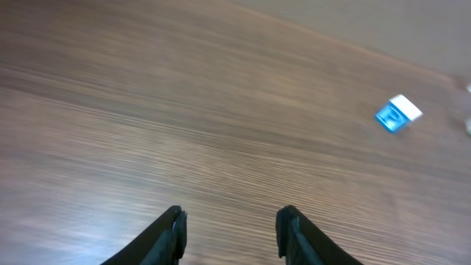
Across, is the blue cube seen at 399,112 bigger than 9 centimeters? No
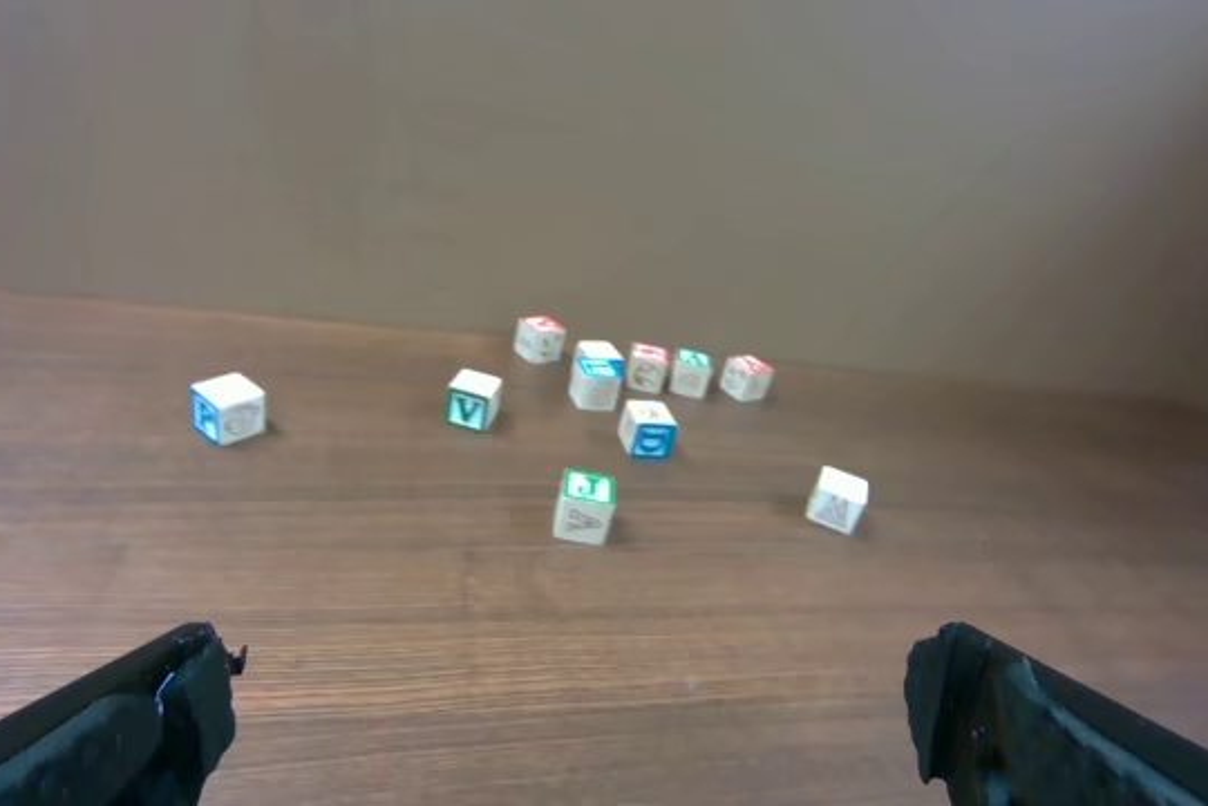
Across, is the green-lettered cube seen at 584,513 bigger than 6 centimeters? No
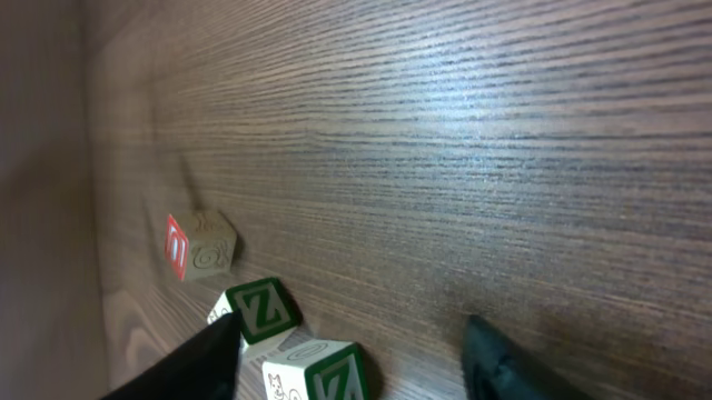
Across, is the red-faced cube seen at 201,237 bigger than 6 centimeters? No
